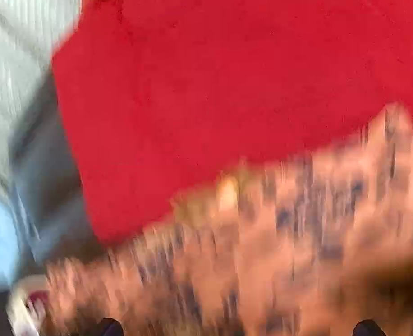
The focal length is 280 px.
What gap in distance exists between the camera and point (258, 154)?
1.185 ft

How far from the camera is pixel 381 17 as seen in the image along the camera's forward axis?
0.256 m

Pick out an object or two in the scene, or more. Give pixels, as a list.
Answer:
- blurred garment (276, 280)

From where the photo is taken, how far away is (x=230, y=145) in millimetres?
381

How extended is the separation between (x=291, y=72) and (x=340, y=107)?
0.075 meters

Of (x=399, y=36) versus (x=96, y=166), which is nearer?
(x=399, y=36)

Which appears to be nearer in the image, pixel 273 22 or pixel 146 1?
pixel 273 22

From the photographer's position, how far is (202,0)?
15.12 inches

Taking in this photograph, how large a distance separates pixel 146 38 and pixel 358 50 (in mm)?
334

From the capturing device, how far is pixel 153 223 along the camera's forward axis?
17.95 inches

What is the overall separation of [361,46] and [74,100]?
526mm

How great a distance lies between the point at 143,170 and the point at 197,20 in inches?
10.17

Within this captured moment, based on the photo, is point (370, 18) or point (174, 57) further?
point (174, 57)

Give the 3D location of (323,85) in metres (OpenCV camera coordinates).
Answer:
(0.137, -0.106, 0.307)

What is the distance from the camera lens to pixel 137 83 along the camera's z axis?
456mm

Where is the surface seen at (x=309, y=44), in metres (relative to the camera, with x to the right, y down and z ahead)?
(0.122, -0.162, 0.310)

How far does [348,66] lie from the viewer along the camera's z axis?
288 mm

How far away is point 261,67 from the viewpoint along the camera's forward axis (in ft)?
1.139
